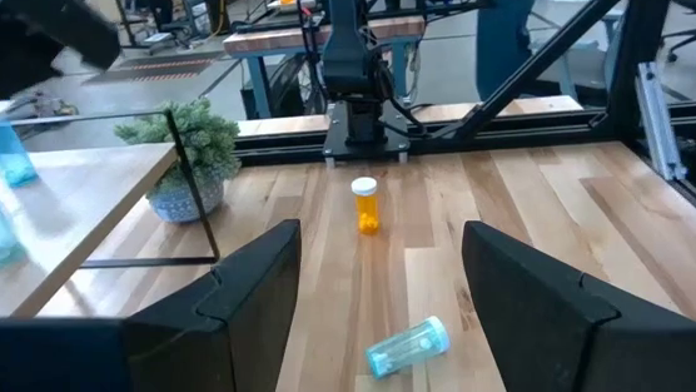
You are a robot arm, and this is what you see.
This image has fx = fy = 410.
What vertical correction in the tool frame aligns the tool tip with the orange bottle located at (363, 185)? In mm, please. down: 110 mm
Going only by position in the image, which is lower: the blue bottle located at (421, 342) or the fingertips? the blue bottle located at (421, 342)
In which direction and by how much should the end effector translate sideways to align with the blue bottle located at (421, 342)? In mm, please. right: 42 mm
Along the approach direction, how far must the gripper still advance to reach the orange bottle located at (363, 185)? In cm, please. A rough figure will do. 31 cm
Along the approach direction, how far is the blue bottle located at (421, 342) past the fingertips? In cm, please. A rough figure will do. 15 cm
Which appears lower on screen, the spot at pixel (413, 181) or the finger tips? the finger tips
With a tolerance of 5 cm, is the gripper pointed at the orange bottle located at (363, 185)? no
